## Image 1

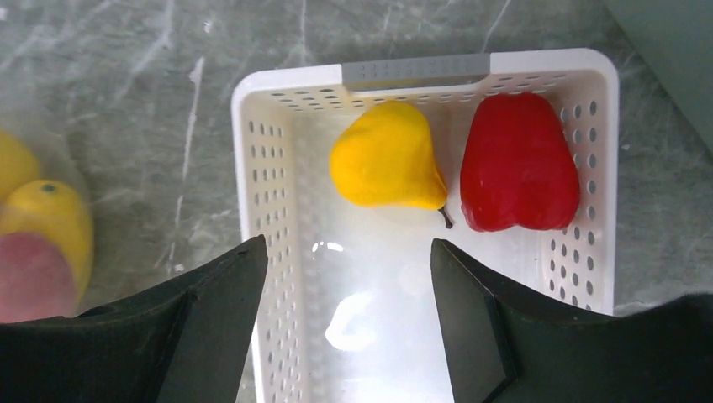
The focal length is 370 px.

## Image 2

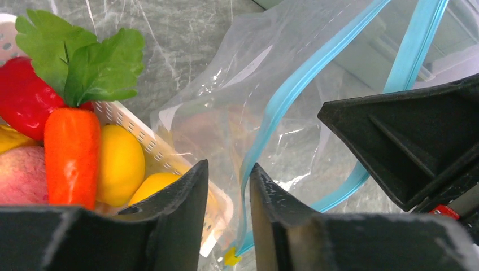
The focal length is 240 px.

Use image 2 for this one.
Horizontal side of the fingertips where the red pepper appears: left
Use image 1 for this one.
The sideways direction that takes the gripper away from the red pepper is left.
